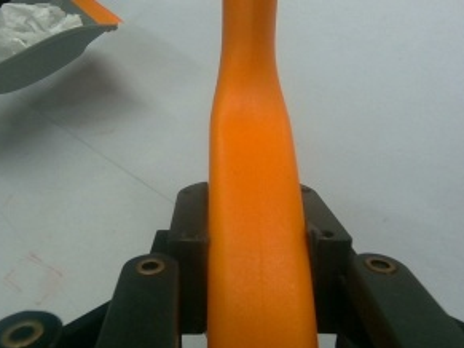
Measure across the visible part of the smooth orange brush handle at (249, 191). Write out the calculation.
Real size ≈ 2.3 cm
Edge pixels: (209, 191), (300, 191)
Size in pixels = 300 - 209 = 91 px
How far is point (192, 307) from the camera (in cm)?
7.8
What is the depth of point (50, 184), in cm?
29.6
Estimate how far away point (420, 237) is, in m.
0.185
